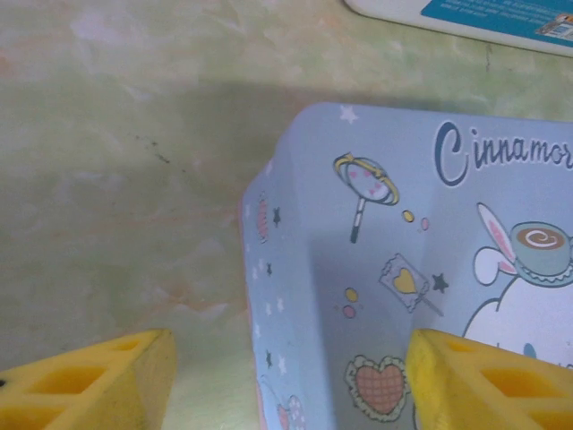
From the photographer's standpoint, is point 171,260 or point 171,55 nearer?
point 171,260

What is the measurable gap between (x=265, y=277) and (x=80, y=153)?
0.09 metres

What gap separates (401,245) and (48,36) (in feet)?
0.56

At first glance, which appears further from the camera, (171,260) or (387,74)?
(387,74)

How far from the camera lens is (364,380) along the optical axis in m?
0.09

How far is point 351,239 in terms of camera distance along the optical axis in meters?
0.10

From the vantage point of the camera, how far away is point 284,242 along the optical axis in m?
0.10

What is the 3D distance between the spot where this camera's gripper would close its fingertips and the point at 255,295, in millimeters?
47

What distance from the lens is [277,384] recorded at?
120mm

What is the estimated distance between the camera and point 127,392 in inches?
2.71

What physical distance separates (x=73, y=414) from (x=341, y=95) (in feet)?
0.62

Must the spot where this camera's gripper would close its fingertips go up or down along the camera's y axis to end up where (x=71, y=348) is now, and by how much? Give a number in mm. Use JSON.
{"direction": "down", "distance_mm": 20}

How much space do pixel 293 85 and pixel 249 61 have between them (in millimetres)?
26

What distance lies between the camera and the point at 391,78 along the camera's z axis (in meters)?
0.22

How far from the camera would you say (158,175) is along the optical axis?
6.10 inches

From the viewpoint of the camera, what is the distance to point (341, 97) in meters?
0.20

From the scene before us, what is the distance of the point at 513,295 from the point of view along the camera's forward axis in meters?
0.11

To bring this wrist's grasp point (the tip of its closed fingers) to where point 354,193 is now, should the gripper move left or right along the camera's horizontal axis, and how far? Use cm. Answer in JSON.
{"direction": "right", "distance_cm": 1.8}

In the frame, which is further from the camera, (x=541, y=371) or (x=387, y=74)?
(x=387, y=74)

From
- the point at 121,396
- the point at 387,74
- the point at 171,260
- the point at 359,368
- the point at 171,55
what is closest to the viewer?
the point at 121,396

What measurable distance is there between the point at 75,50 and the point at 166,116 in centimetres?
4.7

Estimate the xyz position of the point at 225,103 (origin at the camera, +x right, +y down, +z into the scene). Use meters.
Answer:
(-0.031, -0.055, 0.175)

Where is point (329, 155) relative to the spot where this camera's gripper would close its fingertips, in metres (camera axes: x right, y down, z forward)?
(0.011, -0.046, 0.003)

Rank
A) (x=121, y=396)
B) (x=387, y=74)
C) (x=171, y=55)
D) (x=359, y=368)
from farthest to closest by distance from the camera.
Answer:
(x=387, y=74) → (x=171, y=55) → (x=359, y=368) → (x=121, y=396)

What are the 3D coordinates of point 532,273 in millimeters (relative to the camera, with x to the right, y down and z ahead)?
(83, 20, 118)

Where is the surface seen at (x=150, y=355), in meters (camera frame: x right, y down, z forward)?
(-0.031, 0.032, 0.079)

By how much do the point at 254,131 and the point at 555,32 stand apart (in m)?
0.24
